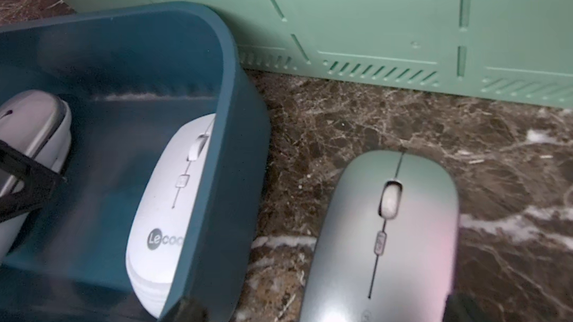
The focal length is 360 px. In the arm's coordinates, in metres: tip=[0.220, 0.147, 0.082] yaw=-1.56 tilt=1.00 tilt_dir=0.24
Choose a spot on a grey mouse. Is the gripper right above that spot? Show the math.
Grey mouse: pixel (386, 246)
Where the gripper would land: (361, 320)
Error right in the image ≈ 0.012 m
Error up in the image ≈ 0.025 m
Image right, in the arm's axes = (cos(yaw), sin(yaw)) = (cos(-1.56), sin(-1.56)) = (0.011, -1.000)
Image up, in the arm's axes = (-sin(yaw), cos(yaw)) = (1.000, 0.011)
Move = error right * image right + error up * image up = 0.012 * (0.011, -1.000) + 0.025 * (1.000, 0.011) = (0.025, -0.012) m
New position = tip + move = (0.220, 0.147) + (0.025, -0.012) = (0.245, 0.135) m
Length of the move = sqrt(0.025^2 + (-0.012)^2) = 0.028 m
Lined up (within 0.02 m)? 0.028 >= 0.02, so no
